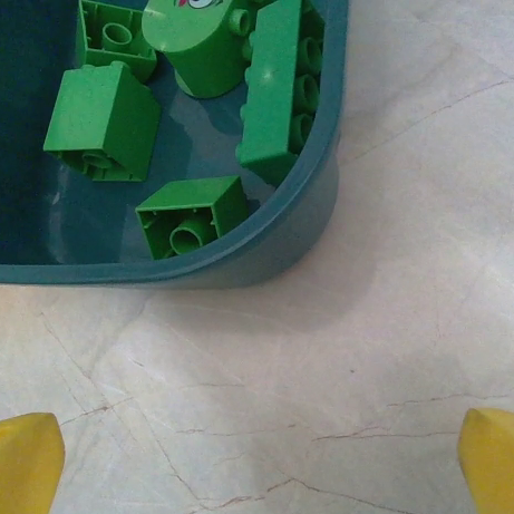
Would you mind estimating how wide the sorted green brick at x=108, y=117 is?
The true width of the sorted green brick at x=108, y=117 is 0.043 meters.

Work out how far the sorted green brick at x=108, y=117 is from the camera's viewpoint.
The sorted green brick at x=108, y=117 sits 0.173 meters from the camera.

